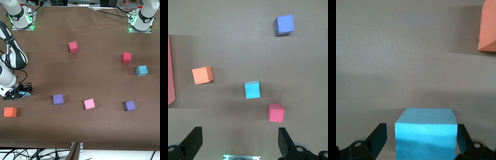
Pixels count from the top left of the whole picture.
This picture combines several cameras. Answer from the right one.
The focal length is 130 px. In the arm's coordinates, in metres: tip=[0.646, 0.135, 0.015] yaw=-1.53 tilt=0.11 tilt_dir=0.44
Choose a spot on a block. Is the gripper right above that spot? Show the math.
Block: at (426, 133)
Going straight down, the gripper lands at: (423, 127)
Offset right in the image: about 0.007 m
Offset up in the image: about 0.008 m (as if seen from straight overhead; perspective puts the point's pixel below the landing spot)
Image right, in the arm's axes = (cos(yaw), sin(yaw)) = (cos(-1.53), sin(-1.53)) = (0.041, -0.999)
Image up, in the arm's axes = (-sin(yaw), cos(yaw)) = (0.999, 0.041)
Move = offset right * image right + offset up * image up = 0.007 * (0.041, -0.999) + 0.008 * (0.999, 0.041) = (0.008, -0.007) m
Goal = tip + move = (0.646, 0.135) + (0.008, -0.007) = (0.654, 0.128) m
Length of the move = sqrt(0.008^2 + (-0.007)^2) = 0.011 m
Lined up (within 0.02 m)? 0.011 < 0.02, so yes
